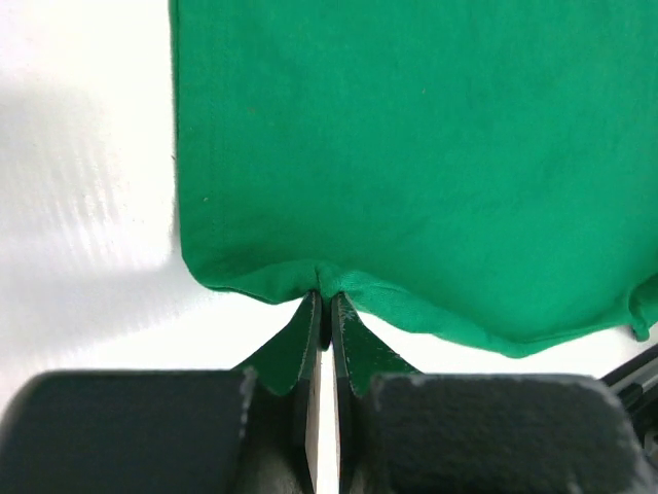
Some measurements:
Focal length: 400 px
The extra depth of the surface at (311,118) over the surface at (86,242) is 1.6 in.
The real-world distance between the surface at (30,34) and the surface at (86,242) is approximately 3.0 in.
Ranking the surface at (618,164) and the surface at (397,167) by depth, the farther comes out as the surface at (618,164).
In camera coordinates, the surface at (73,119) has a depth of 6.0 in.
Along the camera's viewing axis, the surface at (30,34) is 5.6 in out.
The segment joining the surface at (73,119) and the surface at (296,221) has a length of 4.1 in.
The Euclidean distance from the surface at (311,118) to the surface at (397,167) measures 2.4 in.
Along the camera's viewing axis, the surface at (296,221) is 8.2 in out.
